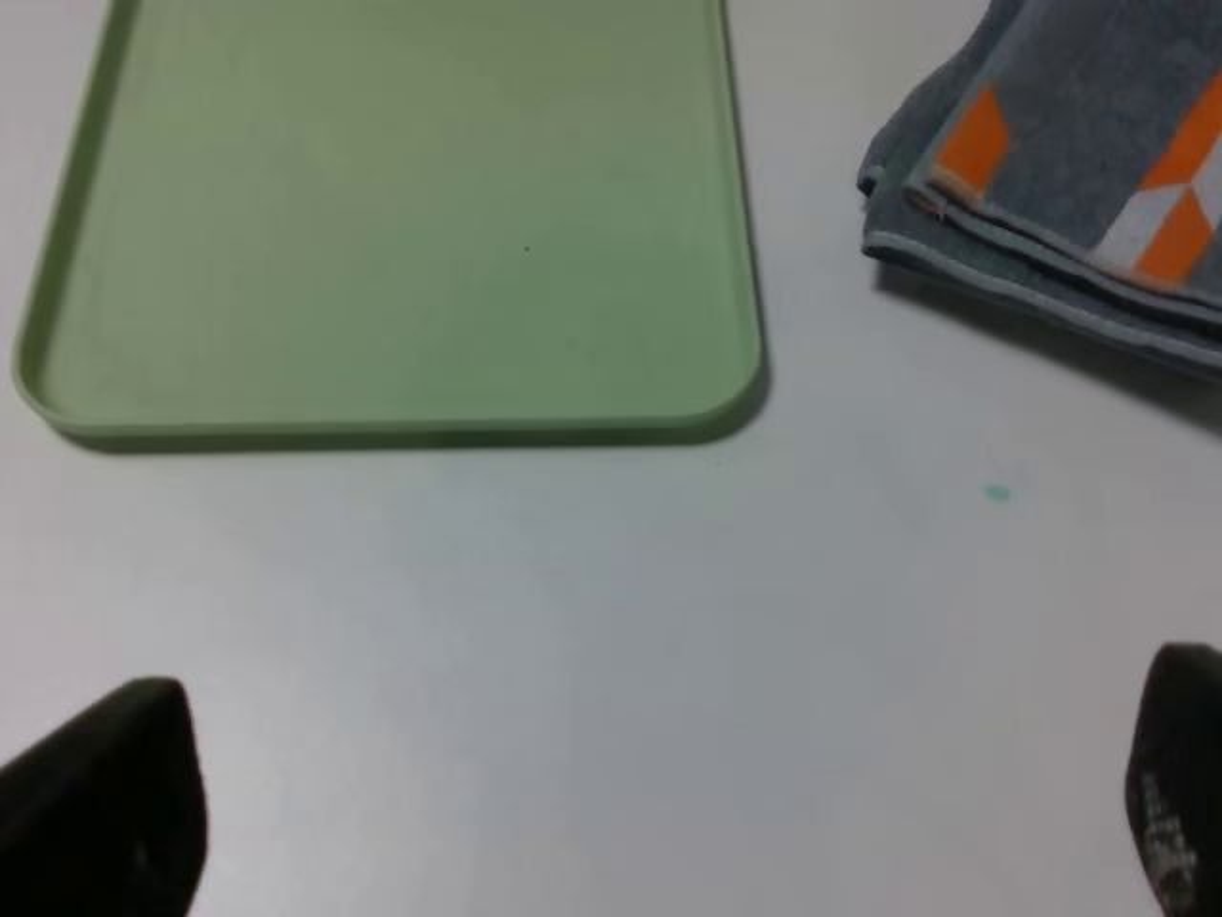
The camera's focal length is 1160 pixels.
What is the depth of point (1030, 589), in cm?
38.1
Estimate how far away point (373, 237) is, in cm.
44.7
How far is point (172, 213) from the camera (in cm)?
45.0
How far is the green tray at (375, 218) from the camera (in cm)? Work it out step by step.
Physical size: about 26.2 cm
Opposite edges: (54, 219), (745, 219)
Size in pixels = 745 - 54 = 691 px
Depth = focal length * physical size / size in pixels = 1160 * 26.2 / 691 = 44.0 cm
